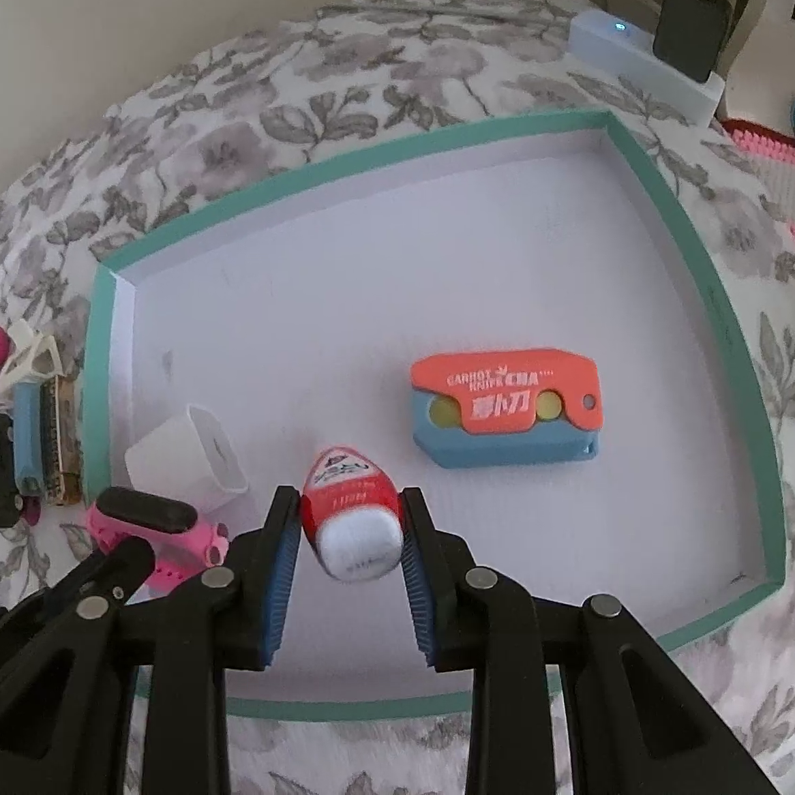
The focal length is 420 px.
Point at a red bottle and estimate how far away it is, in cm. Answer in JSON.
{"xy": [352, 526], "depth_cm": 10.2}
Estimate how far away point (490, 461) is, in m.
0.140
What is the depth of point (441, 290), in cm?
17.5
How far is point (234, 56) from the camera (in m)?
0.283
